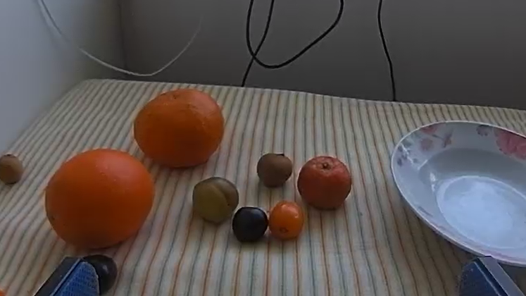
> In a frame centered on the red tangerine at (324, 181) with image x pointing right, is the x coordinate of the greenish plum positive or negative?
Negative
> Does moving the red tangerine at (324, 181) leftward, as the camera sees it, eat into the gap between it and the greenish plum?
Yes
